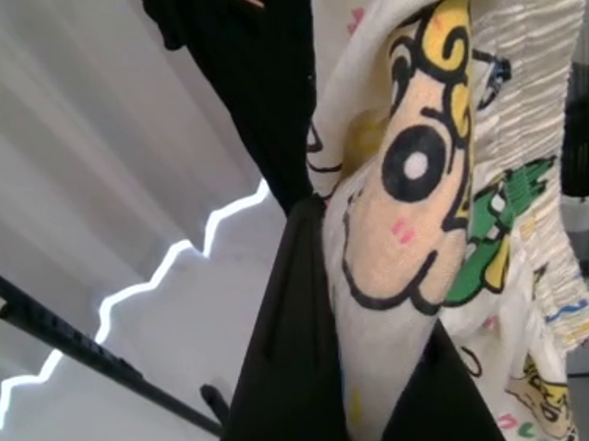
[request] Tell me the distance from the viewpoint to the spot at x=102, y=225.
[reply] About 137 centimetres from the camera.
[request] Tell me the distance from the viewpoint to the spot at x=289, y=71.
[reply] About 63 centimetres from the camera.
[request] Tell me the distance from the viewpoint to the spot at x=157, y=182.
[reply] About 140 centimetres from the camera.
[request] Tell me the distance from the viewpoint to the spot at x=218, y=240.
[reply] About 158 centimetres from the camera.
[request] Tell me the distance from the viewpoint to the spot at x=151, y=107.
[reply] About 129 centimetres from the camera.
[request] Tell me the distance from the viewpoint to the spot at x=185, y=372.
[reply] About 134 centimetres from the camera.
